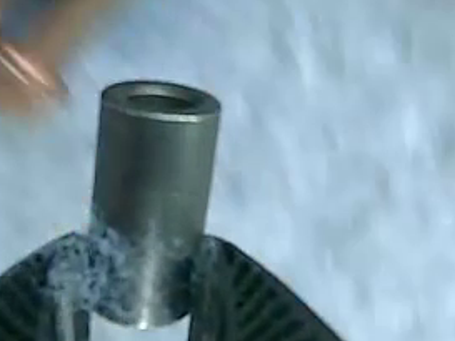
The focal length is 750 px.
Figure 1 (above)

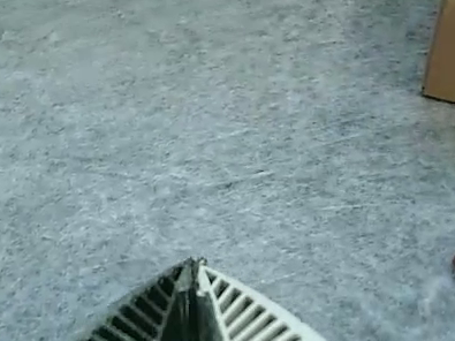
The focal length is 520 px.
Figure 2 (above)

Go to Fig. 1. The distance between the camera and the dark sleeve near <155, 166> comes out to 100 mm.
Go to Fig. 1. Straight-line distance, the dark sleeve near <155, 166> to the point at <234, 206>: 66 mm.
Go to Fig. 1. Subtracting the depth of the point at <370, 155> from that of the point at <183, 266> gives -54 mm.
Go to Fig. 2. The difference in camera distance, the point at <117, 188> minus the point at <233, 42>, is -41 mm.
